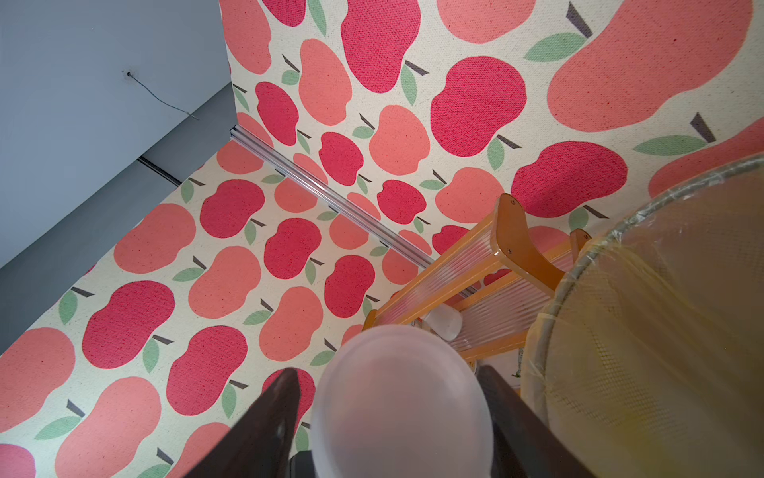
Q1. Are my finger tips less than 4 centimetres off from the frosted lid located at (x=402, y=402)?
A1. yep

